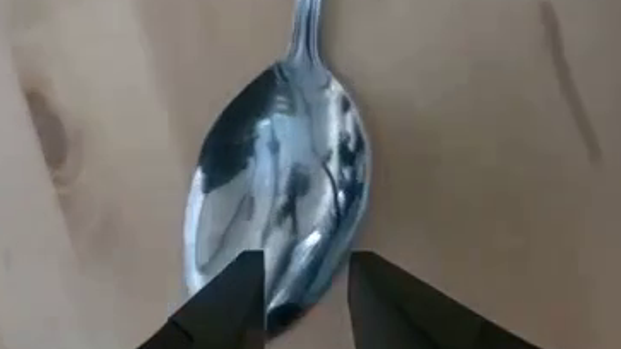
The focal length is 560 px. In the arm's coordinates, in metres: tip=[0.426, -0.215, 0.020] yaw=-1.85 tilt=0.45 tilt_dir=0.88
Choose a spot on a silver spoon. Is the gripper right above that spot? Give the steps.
Silver spoon: pixel (284, 209)
Spot straight below the gripper: (320, 260)
Gap right in the picture ≈ -0.008 m
Gap up in the picture ≈ 0.010 m
Picture right, in the arm's axes = (cos(yaw), sin(yaw)) = (cos(-1.85), sin(-1.85)) = (-0.276, -0.961)
Picture up, in the arm's axes = (-sin(yaw), cos(yaw)) = (0.961, -0.276)
Move = gap right × picture right + gap up × picture up = -0.008 × (-0.276, -0.961) + 0.010 × (0.961, -0.276) = (0.012, 0.005) m
Goal = tip + move = (0.426, -0.215) + (0.012, 0.005) = (0.438, -0.210) m
Length of the move = √(0.012² + 0.005²) = 0.013 m
Lined up (within 0.02 m)? 0.013 < 0.02, so yes
